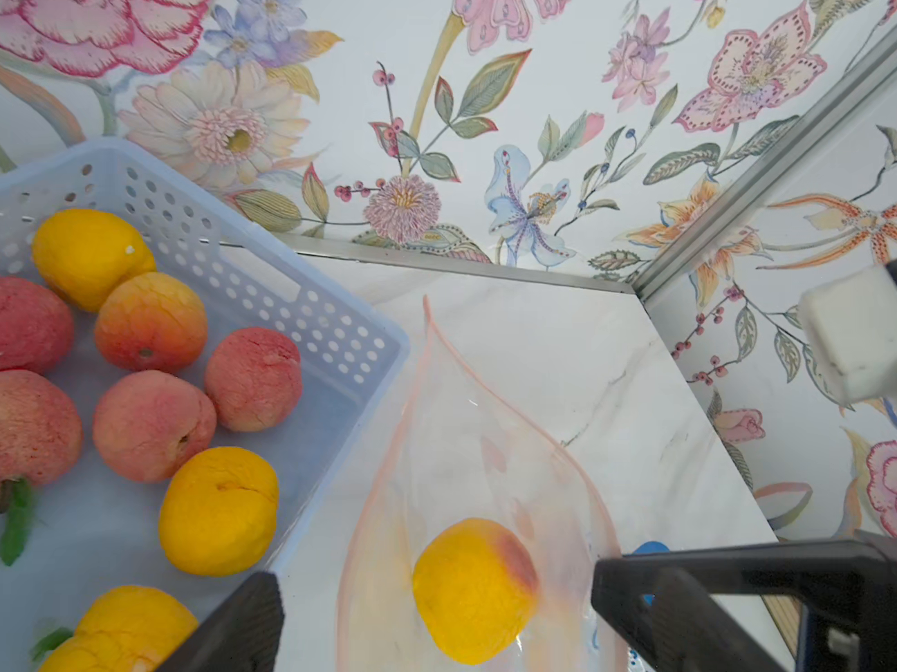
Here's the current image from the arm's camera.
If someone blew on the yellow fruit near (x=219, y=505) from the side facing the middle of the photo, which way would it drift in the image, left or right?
left
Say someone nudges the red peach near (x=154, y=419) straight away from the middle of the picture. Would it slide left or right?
left
